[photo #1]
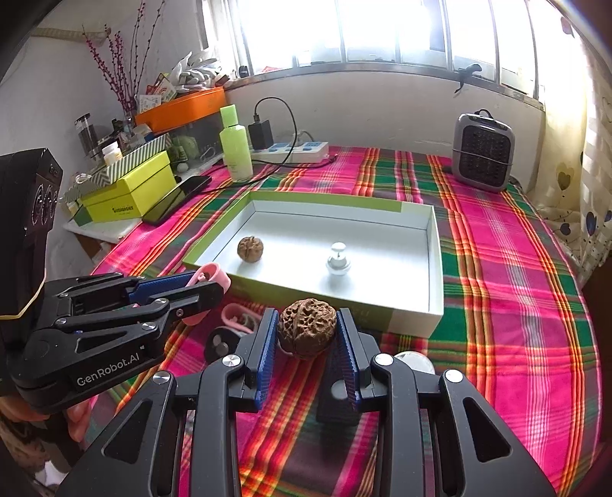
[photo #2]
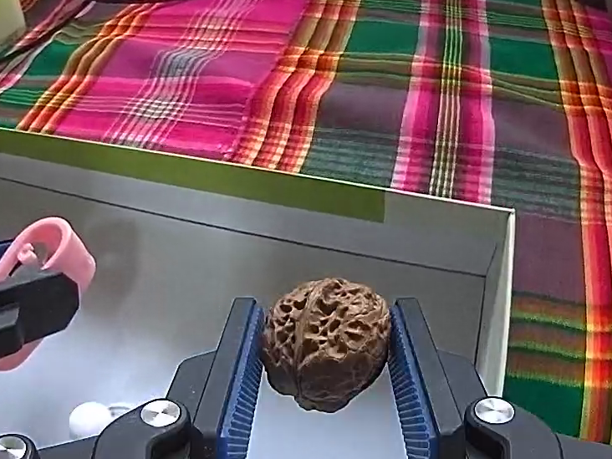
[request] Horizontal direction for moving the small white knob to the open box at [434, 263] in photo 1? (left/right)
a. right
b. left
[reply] a.
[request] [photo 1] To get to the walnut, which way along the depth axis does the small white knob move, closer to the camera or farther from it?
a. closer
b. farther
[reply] a.
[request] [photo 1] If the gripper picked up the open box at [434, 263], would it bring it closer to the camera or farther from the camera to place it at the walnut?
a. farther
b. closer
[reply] b.
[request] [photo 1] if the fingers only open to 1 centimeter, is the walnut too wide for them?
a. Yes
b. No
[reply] a.
